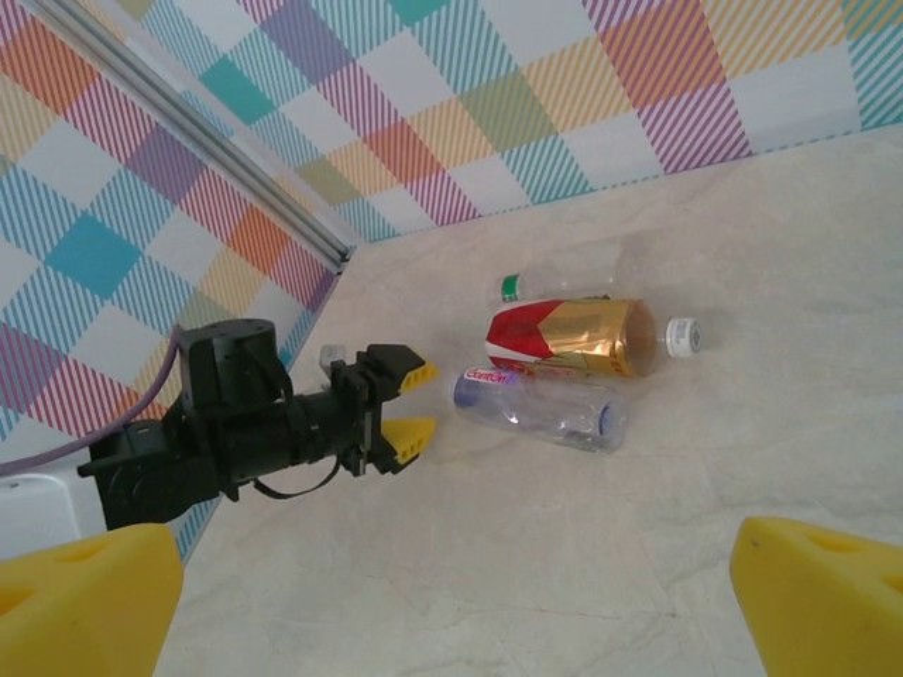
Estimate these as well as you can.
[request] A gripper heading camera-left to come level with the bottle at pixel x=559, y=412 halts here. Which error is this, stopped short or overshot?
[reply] Overshot
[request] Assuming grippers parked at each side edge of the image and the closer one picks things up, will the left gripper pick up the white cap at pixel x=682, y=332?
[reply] No
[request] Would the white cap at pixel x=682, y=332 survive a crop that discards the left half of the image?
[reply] Yes
